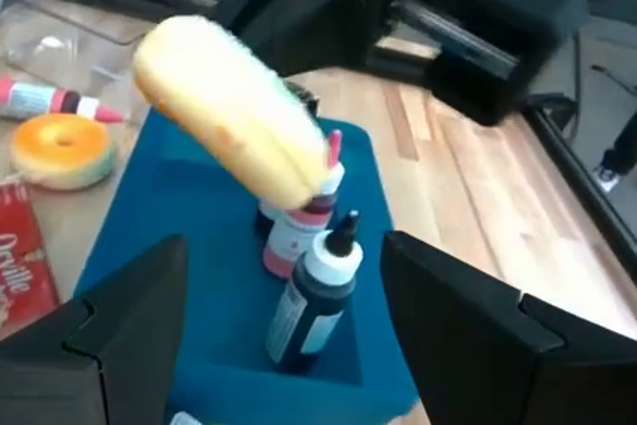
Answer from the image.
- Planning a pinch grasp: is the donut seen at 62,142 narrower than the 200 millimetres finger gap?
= Yes
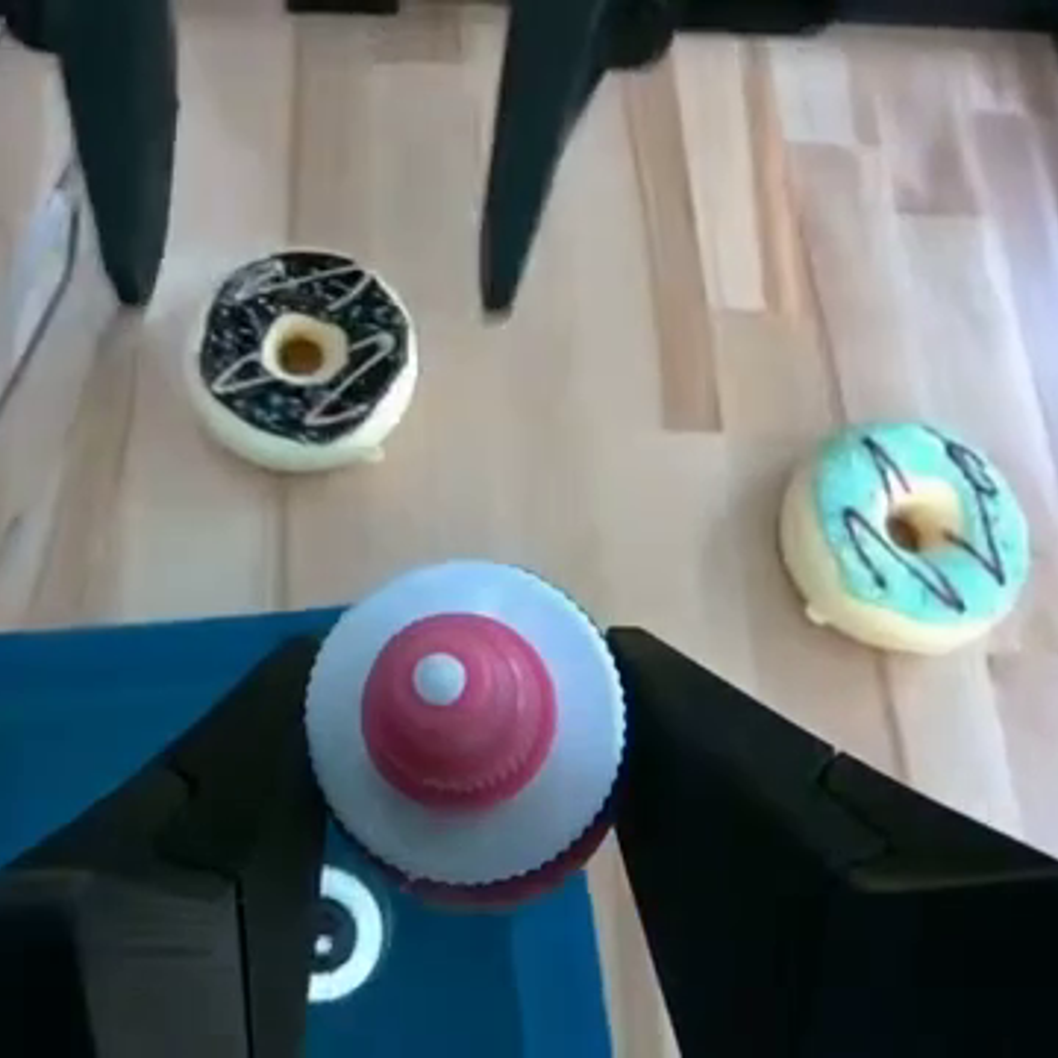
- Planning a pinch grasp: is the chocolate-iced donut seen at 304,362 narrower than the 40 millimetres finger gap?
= No
